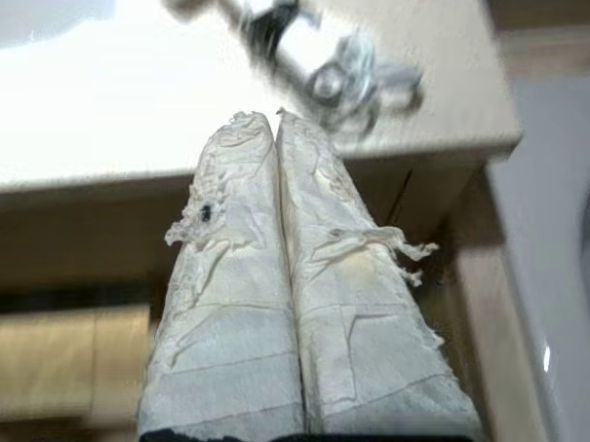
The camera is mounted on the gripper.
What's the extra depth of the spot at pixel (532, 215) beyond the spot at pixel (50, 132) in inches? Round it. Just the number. 9
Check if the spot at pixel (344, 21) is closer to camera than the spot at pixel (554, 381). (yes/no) Yes.
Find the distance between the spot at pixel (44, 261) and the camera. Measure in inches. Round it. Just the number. 26
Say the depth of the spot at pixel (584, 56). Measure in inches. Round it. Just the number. 33
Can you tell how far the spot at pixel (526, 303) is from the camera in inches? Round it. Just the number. 28
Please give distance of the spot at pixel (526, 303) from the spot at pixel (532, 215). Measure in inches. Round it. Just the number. 4
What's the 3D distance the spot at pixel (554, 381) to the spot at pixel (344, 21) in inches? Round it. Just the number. 16
